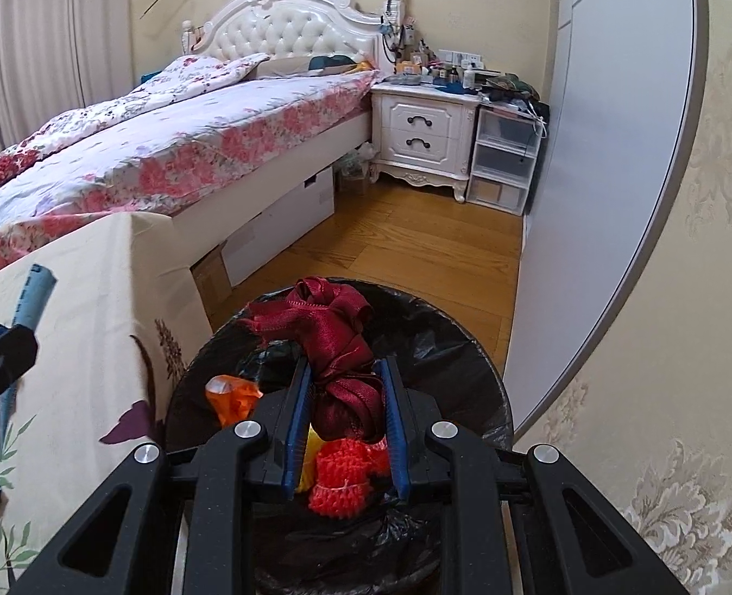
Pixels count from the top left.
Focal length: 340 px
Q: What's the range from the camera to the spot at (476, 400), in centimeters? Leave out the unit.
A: 24.1
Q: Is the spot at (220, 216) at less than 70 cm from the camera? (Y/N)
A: N
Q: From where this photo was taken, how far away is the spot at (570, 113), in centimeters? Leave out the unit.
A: 72.0
